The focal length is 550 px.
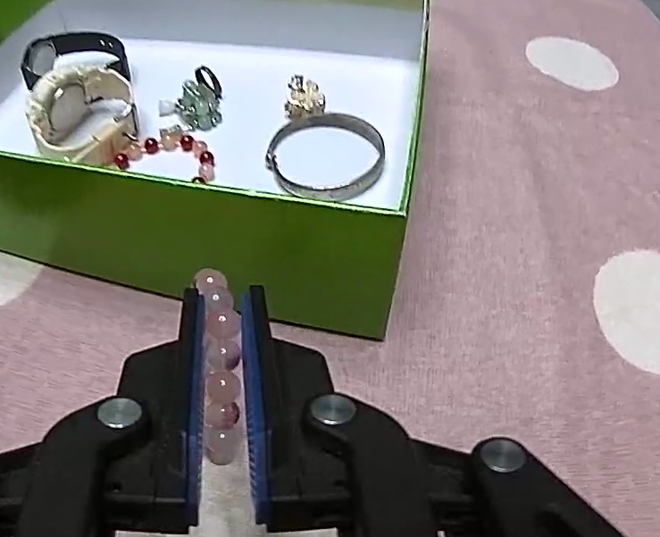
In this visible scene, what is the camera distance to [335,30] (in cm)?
32.8

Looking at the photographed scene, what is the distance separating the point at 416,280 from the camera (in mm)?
239

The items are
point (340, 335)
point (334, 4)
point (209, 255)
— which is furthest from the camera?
point (334, 4)

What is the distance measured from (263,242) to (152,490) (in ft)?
0.402

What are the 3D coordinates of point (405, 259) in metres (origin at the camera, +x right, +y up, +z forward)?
(0.034, 0.003, 0.246)

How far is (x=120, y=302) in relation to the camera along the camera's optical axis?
8.96 inches

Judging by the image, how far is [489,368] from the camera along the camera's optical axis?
0.699ft

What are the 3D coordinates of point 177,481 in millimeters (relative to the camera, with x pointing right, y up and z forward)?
(-19, -29, 68)

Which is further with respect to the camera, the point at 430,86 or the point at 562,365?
the point at 430,86

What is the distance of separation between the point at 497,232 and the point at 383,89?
120 mm

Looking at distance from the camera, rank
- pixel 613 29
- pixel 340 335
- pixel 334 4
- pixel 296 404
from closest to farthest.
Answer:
pixel 296 404 → pixel 340 335 → pixel 334 4 → pixel 613 29

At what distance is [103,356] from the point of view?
0.694 ft

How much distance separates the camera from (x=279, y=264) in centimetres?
19.1

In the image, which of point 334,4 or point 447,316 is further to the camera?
point 334,4

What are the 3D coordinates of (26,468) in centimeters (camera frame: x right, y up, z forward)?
(-4.0, -3.0, 6.5)

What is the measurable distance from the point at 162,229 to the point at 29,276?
0.314 ft

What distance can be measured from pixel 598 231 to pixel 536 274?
0.048 meters

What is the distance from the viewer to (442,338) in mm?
222

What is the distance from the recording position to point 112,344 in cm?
21.5

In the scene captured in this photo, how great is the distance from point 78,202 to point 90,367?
6.9 cm

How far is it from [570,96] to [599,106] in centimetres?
2.1

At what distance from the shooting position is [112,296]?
230mm

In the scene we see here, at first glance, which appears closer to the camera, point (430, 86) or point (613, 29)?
point (430, 86)
